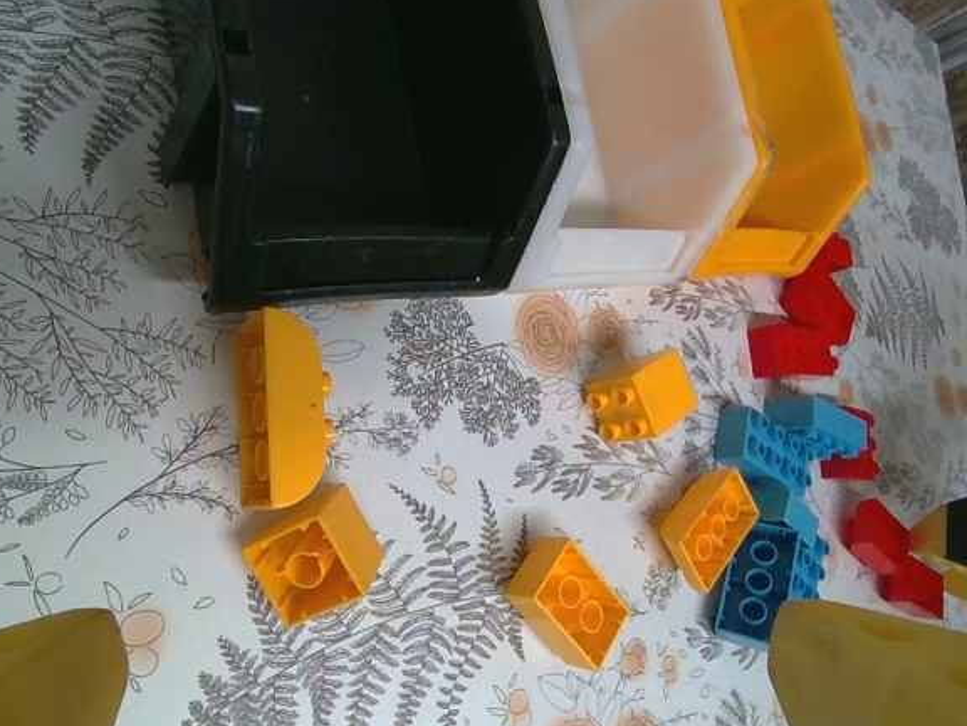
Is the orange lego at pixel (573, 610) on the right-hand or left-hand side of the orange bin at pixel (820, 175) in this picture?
Left
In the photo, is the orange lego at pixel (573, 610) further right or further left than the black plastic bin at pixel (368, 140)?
Right
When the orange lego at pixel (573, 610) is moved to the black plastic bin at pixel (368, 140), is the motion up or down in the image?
Up
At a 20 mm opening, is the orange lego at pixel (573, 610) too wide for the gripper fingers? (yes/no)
Yes
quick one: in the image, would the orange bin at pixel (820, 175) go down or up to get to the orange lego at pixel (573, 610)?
Down
